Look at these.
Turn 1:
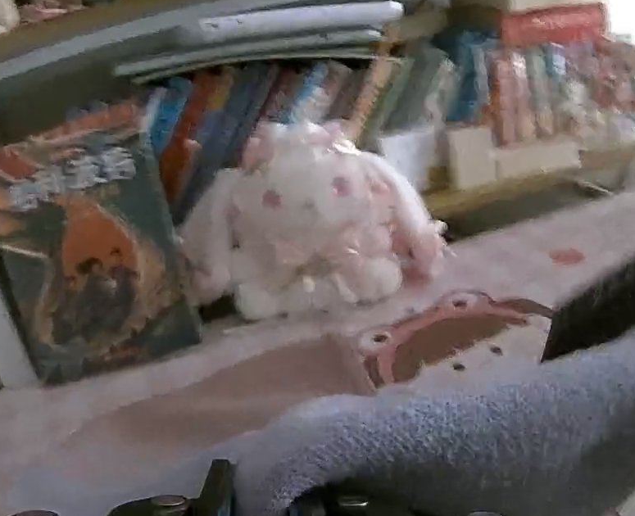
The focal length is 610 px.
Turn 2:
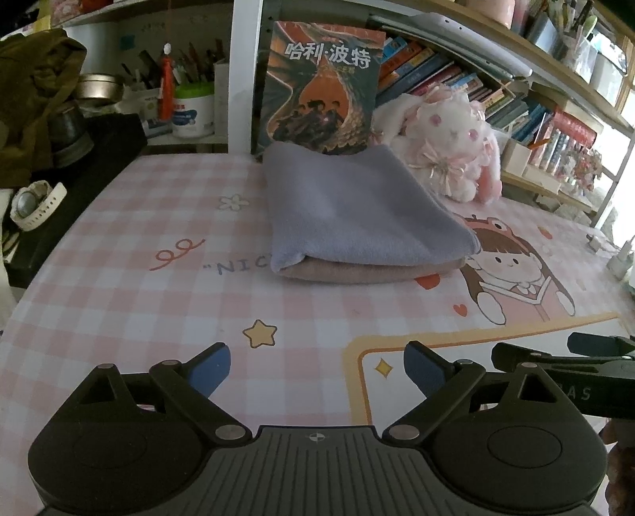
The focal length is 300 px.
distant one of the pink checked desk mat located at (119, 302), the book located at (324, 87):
the book
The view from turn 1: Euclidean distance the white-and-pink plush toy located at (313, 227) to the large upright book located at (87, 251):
20.7 cm
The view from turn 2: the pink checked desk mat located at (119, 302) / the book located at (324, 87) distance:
37.4 cm
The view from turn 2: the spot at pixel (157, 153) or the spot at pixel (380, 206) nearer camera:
the spot at pixel (380, 206)
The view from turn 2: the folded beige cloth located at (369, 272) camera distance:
26.1 cm
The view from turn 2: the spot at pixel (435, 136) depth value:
38.1 cm
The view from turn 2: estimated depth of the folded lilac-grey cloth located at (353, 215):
26.4 cm
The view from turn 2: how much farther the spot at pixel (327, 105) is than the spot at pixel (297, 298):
12.4 cm
